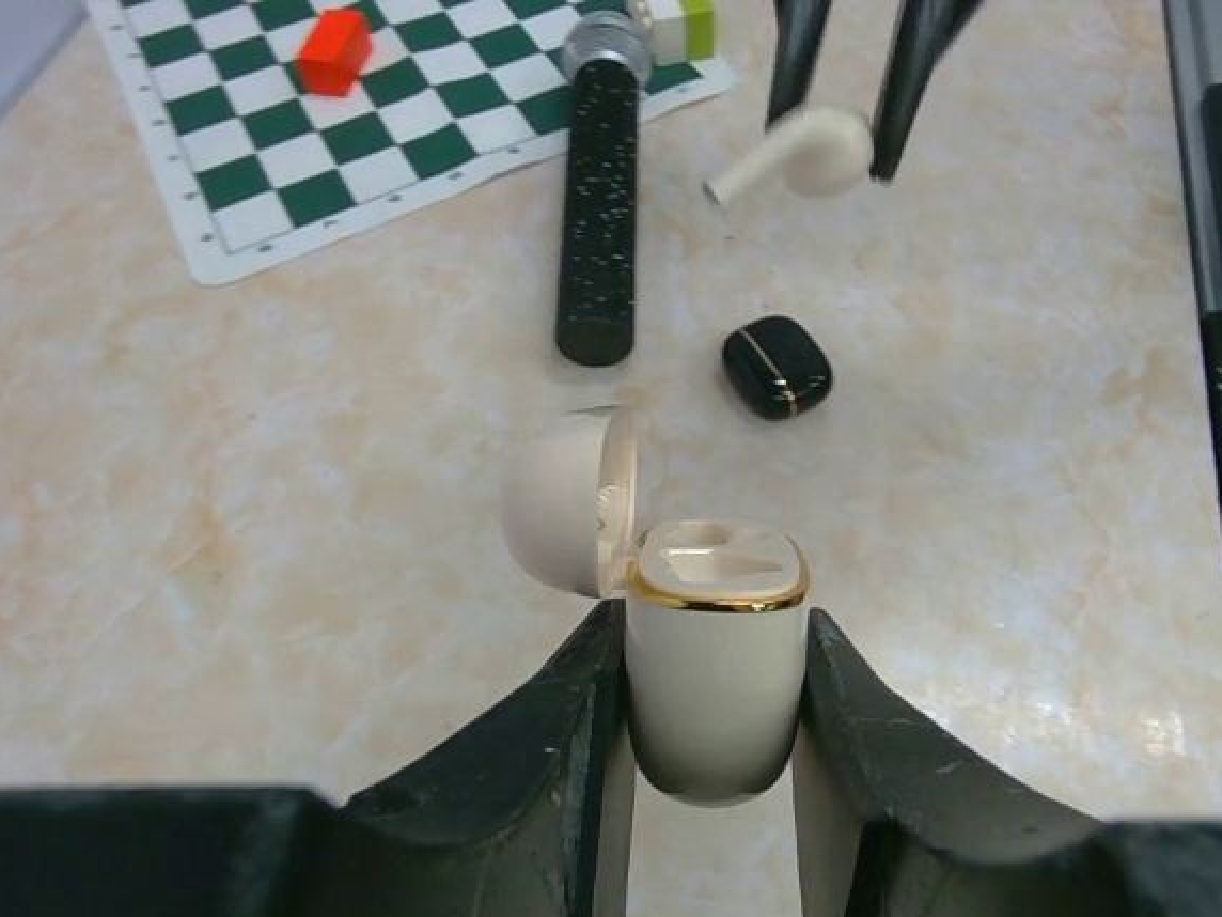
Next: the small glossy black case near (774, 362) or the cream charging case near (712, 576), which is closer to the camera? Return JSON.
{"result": "cream charging case"}
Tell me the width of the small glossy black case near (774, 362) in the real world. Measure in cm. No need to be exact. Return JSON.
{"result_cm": 4}
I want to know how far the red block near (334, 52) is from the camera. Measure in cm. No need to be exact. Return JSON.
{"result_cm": 55}
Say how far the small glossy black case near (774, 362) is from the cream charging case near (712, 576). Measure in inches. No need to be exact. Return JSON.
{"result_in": 13}
